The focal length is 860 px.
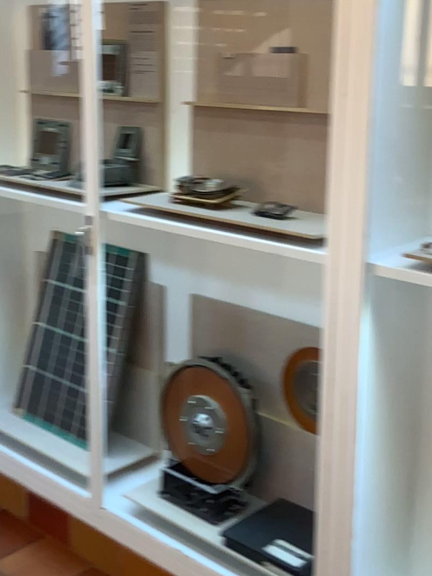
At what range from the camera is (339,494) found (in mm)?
2140

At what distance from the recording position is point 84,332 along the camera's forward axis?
265 cm

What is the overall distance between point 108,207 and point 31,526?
1177mm

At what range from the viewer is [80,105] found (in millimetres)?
2430

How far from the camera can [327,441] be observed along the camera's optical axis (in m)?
2.09

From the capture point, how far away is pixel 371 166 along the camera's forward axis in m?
1.91

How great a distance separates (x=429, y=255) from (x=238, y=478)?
3.77 feet

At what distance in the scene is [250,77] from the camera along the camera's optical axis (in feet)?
8.19

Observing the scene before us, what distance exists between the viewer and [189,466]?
9.02 feet

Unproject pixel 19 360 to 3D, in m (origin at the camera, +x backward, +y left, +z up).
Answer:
(-3.53, 0.80, -0.30)

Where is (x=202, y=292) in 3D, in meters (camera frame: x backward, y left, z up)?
(-2.79, 0.05, -0.01)

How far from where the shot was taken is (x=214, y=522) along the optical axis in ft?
8.72

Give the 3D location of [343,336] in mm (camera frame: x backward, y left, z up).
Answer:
(-2019, -296, -111)

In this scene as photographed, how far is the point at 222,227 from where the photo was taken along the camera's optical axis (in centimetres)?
231
